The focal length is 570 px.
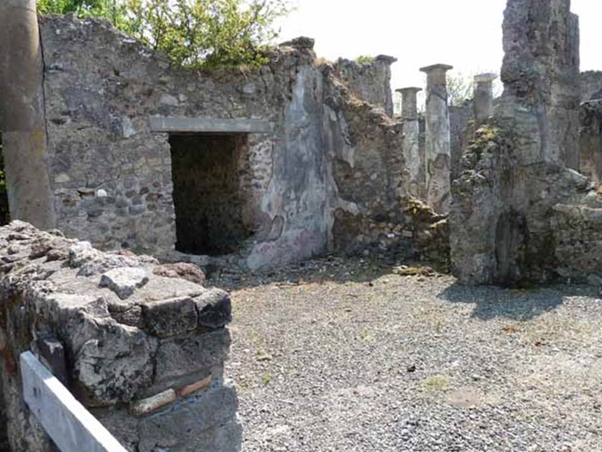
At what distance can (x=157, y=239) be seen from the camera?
7.95 m

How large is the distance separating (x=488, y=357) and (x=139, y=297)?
3.33 meters

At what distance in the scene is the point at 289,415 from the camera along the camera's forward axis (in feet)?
12.1

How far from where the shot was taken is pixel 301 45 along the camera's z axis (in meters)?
9.37

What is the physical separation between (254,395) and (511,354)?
2119 mm

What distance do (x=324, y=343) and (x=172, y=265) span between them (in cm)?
241

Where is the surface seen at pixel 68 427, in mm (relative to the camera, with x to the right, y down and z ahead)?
(-652, 564, 1594)

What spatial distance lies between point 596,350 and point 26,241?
172 inches

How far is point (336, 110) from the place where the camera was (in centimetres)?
959

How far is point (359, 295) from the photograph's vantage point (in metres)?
6.98

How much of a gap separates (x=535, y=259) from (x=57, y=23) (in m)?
6.76

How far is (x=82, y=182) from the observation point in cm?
719

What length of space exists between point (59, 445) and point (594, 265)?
22.3 feet

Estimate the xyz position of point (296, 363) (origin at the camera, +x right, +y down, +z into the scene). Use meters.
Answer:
(-0.04, 1.11, 4.60)

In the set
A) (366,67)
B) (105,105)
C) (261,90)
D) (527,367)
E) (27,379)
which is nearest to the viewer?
(27,379)

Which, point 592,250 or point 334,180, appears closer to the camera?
point 592,250

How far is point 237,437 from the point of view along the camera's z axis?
2258 millimetres

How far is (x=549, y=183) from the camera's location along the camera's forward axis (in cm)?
751

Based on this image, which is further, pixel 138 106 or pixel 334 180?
pixel 334 180

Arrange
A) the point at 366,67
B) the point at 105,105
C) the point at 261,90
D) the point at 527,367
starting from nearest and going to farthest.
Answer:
the point at 527,367 < the point at 105,105 < the point at 261,90 < the point at 366,67

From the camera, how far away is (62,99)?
699 centimetres

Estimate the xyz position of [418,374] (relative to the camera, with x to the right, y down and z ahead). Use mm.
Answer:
(878, 1113, 4265)

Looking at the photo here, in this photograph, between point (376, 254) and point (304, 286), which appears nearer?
point (304, 286)
